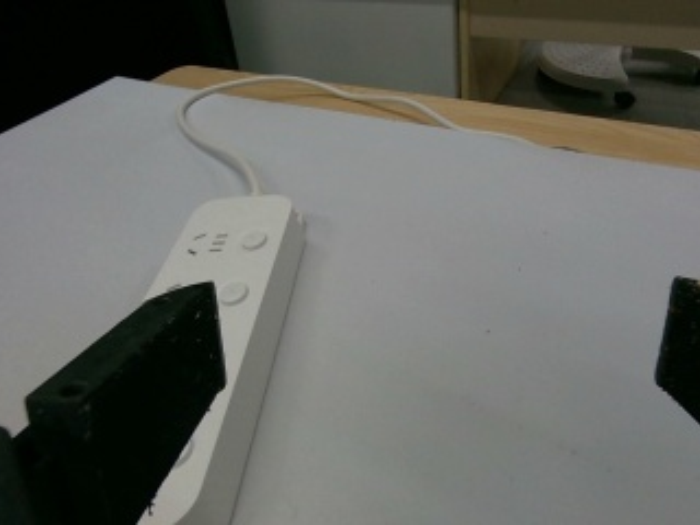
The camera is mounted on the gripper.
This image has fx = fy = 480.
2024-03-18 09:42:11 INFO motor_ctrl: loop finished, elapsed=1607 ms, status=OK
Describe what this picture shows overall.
A white power strip with round buttons lies on a pale surface, and its cord curves away toward a wooden edge at the back. Two dark gripper fingers reach in from the left and right sides. Part of a wooden piece of furniture and a light-coloured wheeled base can be seen in the background.
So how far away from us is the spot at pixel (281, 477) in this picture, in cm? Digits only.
20.4
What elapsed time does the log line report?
1607 ms
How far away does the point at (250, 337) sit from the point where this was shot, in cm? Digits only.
22.8
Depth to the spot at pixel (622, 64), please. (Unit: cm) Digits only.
158.5
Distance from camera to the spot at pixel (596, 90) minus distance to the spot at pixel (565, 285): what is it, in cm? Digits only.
122.1
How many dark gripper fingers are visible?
Two
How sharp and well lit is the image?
It is somewhat soft and grainy, with dim, even indoor lighting.
